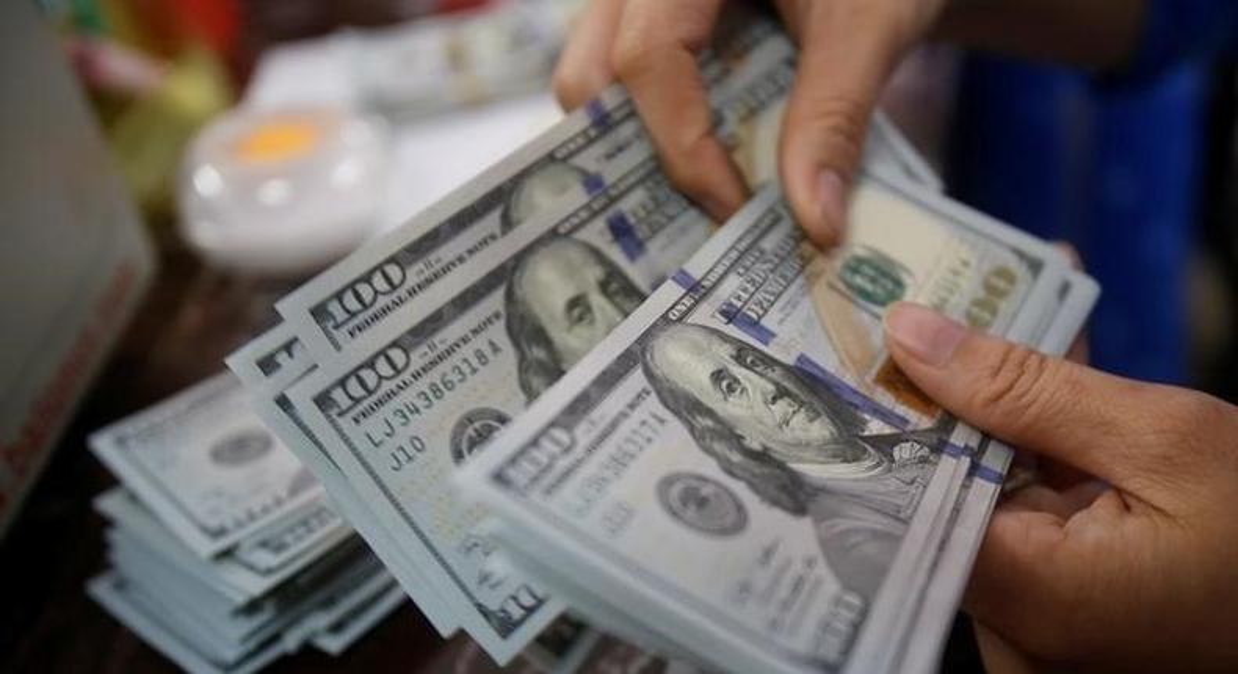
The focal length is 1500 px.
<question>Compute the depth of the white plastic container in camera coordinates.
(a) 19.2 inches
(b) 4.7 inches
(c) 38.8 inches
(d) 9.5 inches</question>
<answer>(a) 19.2 inches</answer>
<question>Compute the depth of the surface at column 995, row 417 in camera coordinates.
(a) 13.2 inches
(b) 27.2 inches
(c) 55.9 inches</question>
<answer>(a) 13.2 inches</answer>
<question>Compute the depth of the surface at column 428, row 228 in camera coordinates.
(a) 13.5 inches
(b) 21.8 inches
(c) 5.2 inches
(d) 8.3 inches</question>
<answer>(a) 13.5 inches</answer>
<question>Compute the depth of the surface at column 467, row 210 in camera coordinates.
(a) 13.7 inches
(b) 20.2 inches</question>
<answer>(a) 13.7 inches</answer>
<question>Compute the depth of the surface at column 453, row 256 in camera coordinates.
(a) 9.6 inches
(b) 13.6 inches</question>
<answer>(b) 13.6 inches</answer>
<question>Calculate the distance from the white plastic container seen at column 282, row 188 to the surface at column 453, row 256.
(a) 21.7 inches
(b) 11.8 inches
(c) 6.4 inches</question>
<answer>(c) 6.4 inches</answer>
